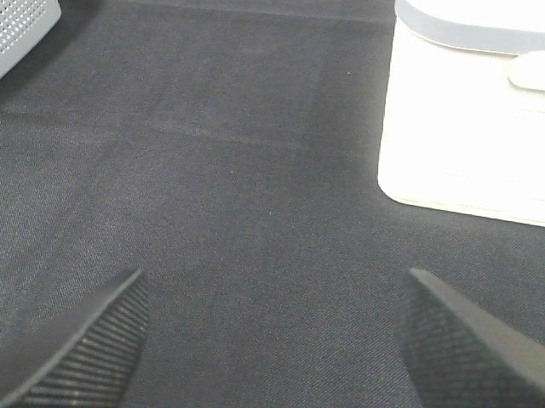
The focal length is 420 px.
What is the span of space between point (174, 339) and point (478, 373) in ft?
1.05

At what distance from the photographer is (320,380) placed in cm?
33.6

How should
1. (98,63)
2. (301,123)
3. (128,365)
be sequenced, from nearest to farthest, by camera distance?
(128,365) → (301,123) → (98,63)

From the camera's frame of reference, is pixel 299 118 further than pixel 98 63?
No

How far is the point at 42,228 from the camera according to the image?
1.435 feet

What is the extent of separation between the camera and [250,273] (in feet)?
1.30

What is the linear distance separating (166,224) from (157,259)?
0.133 ft

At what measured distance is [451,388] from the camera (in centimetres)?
8.8

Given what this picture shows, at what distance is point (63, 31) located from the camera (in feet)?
2.24

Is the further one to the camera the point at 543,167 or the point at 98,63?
the point at 98,63

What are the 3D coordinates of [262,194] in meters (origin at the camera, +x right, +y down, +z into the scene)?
(-0.011, 0.005, 0.457)

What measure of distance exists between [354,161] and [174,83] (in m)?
0.28

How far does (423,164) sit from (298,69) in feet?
0.91

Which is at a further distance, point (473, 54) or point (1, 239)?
point (1, 239)

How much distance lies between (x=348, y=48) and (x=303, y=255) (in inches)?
14.20

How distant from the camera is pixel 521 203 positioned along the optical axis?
1.285ft

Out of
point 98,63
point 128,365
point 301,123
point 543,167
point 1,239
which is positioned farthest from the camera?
point 98,63

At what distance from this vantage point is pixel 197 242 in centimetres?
42.1

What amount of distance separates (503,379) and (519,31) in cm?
26.2

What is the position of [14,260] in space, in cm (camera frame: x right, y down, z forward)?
(-24.9, 6.9, 41.4)

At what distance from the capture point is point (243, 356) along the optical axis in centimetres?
34.9

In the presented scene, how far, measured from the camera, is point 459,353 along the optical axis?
86 mm

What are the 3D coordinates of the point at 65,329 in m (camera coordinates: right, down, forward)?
(-0.041, 0.028, 0.085)
